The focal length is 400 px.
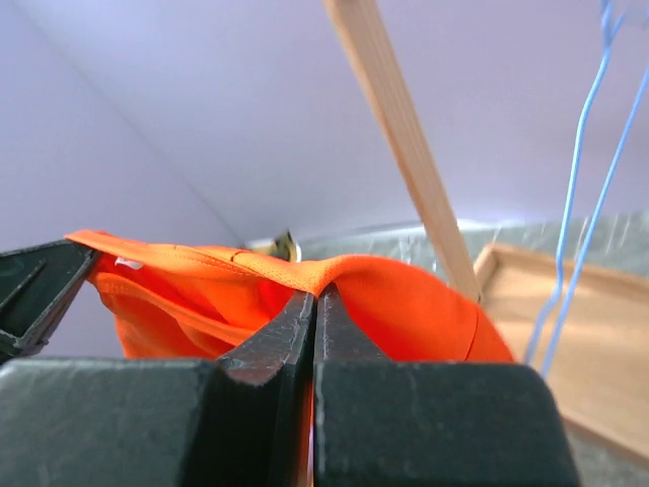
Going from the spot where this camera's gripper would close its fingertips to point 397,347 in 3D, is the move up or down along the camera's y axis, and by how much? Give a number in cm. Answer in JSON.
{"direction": "down", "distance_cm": 2.4}

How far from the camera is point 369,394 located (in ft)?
0.10

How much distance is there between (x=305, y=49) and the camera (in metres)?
0.66

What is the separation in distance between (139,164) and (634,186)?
0.97 metres

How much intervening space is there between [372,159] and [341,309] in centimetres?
72.5

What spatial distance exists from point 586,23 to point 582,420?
50.5 centimetres

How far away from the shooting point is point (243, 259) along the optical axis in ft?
0.54

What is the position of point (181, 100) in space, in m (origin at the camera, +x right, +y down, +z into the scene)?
(-0.310, -0.288, 0.813)

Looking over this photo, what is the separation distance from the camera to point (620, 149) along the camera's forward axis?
2.010ft

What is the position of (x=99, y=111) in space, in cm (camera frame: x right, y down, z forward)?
(-48.4, -27.2, 82.2)

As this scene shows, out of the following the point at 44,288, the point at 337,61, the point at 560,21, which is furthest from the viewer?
the point at 337,61

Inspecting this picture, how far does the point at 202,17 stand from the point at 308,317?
0.71m

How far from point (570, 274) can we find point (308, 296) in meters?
0.64

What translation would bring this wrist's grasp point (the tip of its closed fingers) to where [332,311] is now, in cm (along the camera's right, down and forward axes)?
(0.5, 0.1, -4.0)

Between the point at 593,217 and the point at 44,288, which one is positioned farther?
the point at 593,217

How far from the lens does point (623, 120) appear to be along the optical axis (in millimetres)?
590

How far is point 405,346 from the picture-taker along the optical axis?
0.16m

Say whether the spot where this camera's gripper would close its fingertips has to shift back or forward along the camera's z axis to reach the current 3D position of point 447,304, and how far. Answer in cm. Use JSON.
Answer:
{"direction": "forward", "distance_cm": 2.5}

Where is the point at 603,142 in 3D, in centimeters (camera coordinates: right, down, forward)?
(43.1, -15.7, 62.5)

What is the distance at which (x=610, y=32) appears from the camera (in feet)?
1.67

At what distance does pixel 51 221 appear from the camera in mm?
723

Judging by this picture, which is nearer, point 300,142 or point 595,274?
point 595,274

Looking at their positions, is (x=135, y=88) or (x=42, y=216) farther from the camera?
(x=135, y=88)

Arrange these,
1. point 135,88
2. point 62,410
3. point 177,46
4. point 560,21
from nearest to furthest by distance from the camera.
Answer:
point 62,410 < point 560,21 < point 177,46 < point 135,88

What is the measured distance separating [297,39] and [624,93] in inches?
19.63

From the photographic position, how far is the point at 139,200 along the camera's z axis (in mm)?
879

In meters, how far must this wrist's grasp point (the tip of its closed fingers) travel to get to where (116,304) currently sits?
0.18
